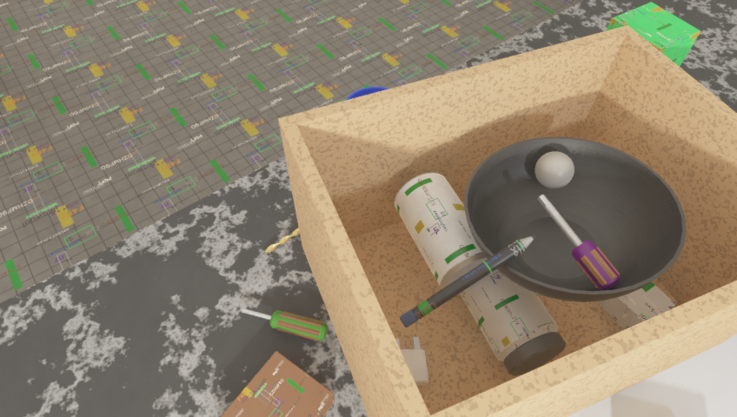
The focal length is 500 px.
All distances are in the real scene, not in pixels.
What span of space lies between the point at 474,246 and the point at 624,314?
0.695 ft

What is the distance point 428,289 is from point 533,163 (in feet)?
0.622

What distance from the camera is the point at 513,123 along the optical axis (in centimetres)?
58.3

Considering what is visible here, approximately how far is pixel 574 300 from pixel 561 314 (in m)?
0.178

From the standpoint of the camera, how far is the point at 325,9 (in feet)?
8.047

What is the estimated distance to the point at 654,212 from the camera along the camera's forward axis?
1.537 ft

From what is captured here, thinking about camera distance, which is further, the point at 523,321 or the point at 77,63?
the point at 77,63

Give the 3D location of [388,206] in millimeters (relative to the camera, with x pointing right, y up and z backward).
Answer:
(25, 3, -614)

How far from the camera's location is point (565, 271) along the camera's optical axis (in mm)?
482

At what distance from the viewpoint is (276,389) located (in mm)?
497

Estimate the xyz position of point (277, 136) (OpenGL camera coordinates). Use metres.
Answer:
(-0.352, 0.278, -1.922)

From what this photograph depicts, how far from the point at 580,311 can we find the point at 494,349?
0.135 meters

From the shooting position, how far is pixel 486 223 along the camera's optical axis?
0.504 meters

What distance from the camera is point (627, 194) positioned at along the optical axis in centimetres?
49.7

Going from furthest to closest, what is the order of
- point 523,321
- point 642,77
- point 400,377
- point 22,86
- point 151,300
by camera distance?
point 22,86
point 151,300
point 642,77
point 523,321
point 400,377

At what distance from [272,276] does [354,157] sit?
19.2cm

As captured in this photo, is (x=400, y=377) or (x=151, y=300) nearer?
(x=400, y=377)

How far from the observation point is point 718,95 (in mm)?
813

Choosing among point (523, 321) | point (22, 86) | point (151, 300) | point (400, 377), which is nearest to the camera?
point (400, 377)

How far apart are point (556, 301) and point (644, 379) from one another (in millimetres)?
117

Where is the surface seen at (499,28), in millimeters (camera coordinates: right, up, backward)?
(624, 860, -2363)

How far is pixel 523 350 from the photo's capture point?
486 mm
